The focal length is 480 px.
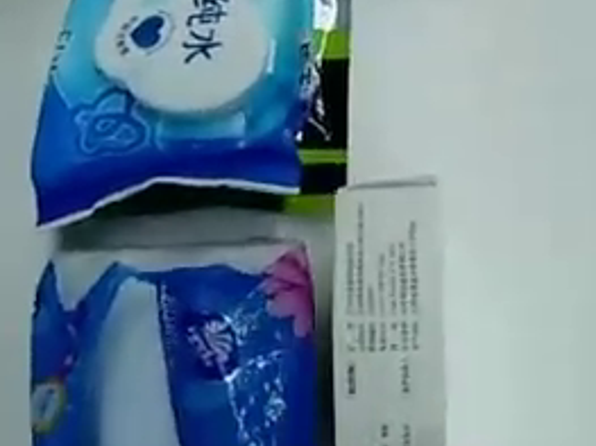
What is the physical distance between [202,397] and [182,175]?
0.07 metres

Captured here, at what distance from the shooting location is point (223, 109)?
0.533 feet

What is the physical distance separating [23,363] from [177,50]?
0.14 meters

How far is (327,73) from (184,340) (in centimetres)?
13.4

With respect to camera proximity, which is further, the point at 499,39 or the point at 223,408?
the point at 499,39

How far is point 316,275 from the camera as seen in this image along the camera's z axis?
18.0 centimetres

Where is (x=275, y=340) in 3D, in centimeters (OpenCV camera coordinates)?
(-0.7, 3.2, 12.8)

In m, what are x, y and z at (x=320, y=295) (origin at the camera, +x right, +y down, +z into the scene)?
(0.008, 0.027, 0.177)

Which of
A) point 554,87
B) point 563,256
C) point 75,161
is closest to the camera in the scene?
point 75,161

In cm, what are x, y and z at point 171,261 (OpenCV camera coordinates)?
(-3.8, 1.1, 13.7)

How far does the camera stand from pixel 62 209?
0.15 m

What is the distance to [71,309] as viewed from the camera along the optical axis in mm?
141

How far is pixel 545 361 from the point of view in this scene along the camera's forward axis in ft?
0.55

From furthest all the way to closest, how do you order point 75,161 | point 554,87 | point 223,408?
point 554,87 > point 75,161 > point 223,408

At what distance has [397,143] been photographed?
197 millimetres

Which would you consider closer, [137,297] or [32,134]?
[137,297]

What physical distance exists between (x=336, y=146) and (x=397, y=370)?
109 mm

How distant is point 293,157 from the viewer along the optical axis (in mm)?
156

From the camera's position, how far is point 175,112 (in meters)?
0.16

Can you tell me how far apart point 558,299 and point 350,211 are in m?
0.11

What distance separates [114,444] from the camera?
0.369 ft

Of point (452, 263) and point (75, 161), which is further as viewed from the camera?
point (452, 263)
